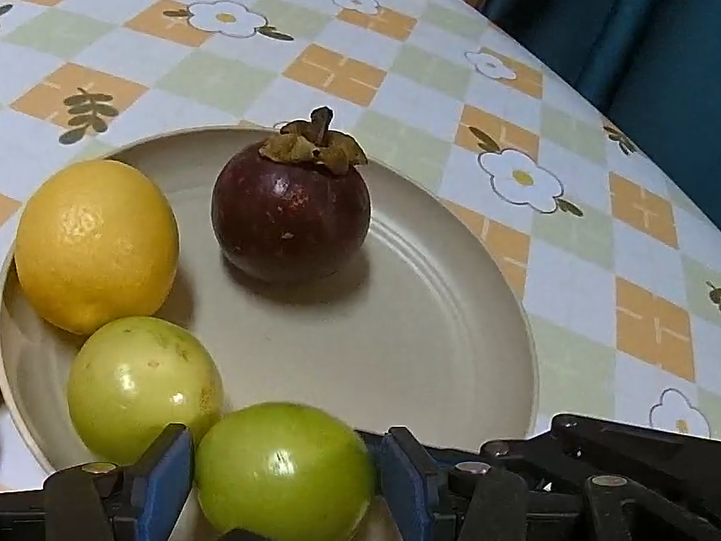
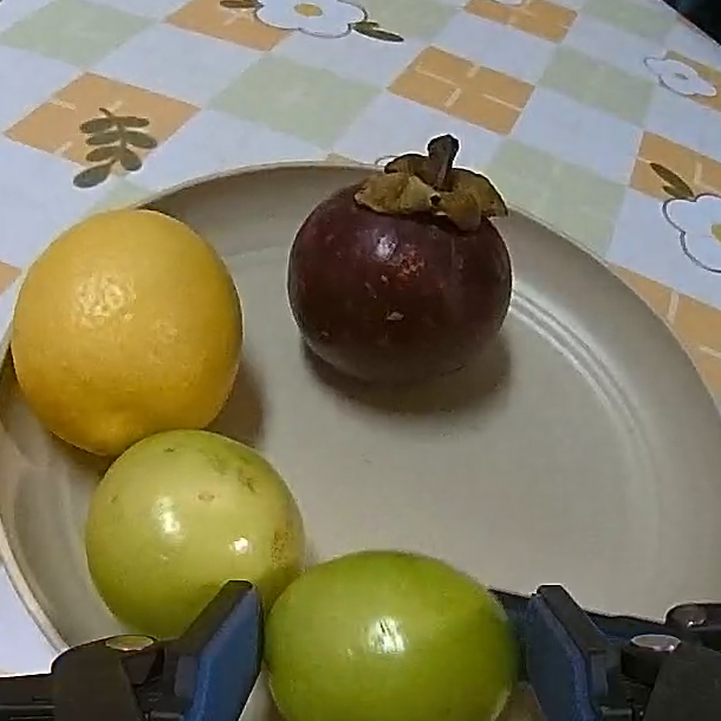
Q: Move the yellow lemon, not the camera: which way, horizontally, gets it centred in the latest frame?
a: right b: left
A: a
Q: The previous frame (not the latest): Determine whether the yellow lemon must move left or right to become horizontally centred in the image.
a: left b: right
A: b
